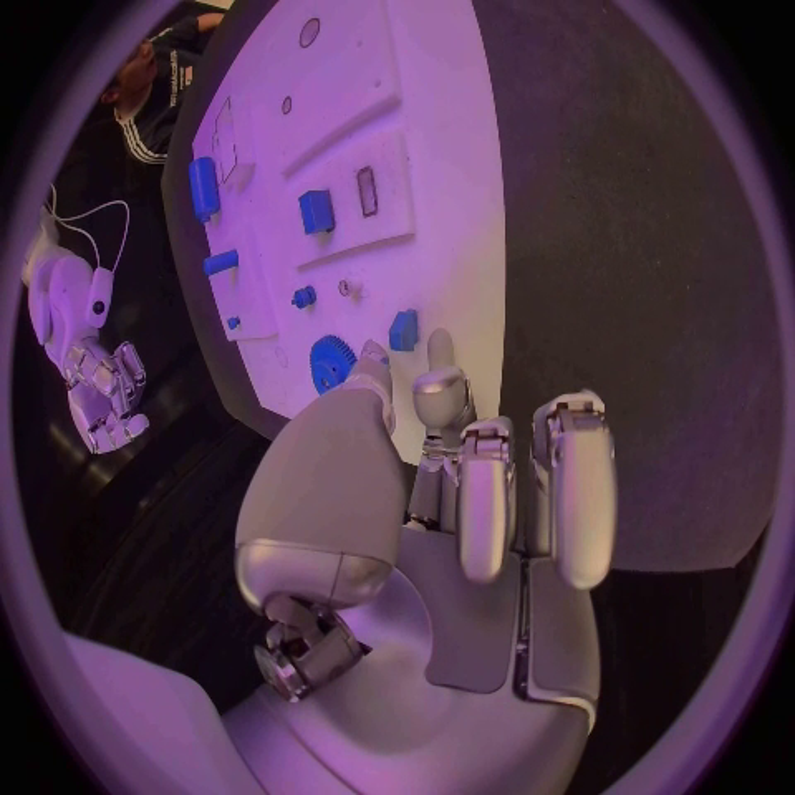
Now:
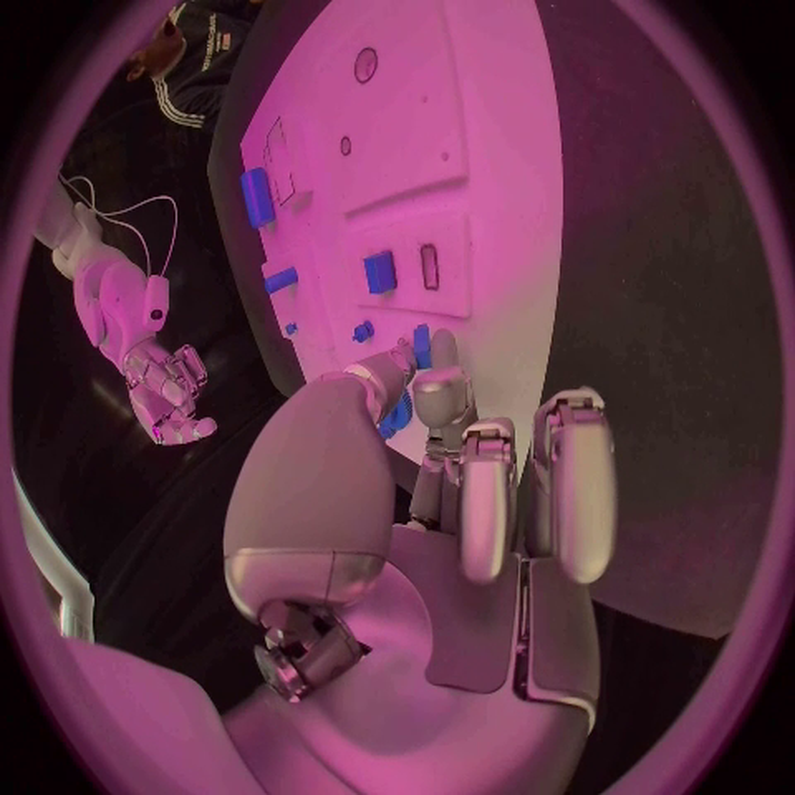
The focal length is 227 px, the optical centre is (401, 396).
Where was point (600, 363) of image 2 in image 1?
[561, 248]
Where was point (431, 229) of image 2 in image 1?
[367, 152]
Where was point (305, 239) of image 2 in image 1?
[247, 217]
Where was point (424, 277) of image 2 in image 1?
[362, 204]
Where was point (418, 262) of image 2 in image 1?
[355, 190]
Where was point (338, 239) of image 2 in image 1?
[278, 203]
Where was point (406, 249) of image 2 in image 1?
[343, 181]
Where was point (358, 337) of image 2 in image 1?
[298, 301]
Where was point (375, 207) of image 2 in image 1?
[313, 156]
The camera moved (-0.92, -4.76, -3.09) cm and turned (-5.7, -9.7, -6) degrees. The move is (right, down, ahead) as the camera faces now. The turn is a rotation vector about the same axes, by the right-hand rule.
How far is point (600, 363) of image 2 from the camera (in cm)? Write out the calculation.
Match in image 1: (561, 248)
Lens distortion: too large to triangulate
Estimated depth ≈ 10.4 cm
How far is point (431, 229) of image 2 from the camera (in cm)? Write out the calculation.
Match in image 1: (367, 152)
Lens distortion: too large to triangulate
Estimated depth ≈ 12.8 cm
